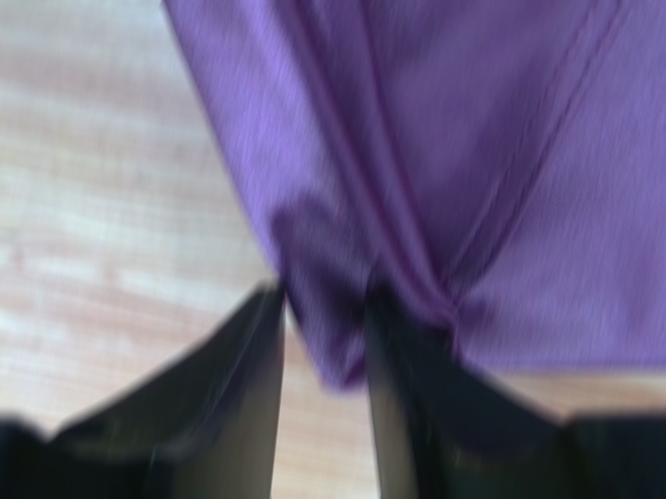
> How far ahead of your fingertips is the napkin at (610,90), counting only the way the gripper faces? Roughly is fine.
1 cm.
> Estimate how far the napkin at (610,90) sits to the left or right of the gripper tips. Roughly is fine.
Right 5 cm.
